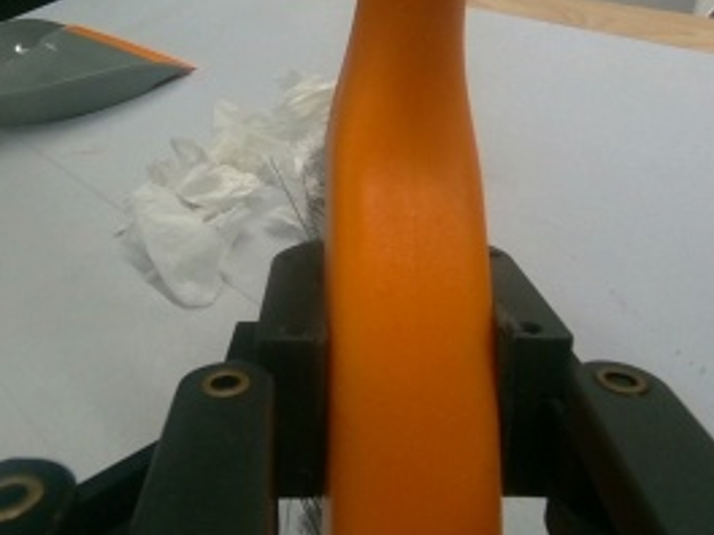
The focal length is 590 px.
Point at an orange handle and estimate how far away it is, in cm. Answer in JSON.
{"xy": [412, 452], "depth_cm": 7.3}
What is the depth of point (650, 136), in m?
0.296
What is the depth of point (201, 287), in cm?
25.4
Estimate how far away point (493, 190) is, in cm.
28.1
